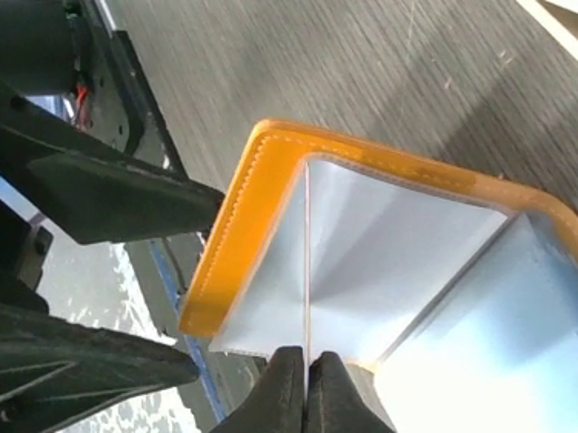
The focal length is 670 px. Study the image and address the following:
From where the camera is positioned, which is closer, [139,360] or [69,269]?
[139,360]

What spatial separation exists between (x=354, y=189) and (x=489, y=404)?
7.2 cm

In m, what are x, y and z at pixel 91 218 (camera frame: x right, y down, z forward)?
(-0.074, 0.001, 0.255)

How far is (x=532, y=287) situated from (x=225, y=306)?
0.290 ft

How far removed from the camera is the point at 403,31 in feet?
0.724

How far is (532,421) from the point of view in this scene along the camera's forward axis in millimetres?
166

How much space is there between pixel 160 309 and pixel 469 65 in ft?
0.935

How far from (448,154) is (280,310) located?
7.2 centimetres

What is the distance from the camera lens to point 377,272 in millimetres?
187

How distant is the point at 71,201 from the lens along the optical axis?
249 mm

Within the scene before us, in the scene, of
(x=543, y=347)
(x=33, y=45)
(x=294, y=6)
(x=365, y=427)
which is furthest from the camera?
(x=33, y=45)

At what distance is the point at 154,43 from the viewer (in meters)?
0.390

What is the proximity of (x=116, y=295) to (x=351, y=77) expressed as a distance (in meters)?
0.315

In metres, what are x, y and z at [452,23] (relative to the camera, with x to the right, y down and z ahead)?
(0.049, -0.057, 0.204)

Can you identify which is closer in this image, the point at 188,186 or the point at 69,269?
the point at 188,186

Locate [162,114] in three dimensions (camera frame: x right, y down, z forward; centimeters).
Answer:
(-7.2, -5.8, 39.5)

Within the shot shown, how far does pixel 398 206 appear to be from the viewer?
0.558 feet

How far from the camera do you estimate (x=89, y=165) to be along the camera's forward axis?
23.6 centimetres

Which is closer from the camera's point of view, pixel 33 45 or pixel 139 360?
pixel 139 360

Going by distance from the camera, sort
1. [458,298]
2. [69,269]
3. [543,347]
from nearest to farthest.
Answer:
[543,347] → [458,298] → [69,269]

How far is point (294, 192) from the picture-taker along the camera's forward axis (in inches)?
6.72

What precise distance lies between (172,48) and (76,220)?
0.149m

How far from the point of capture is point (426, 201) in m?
0.169
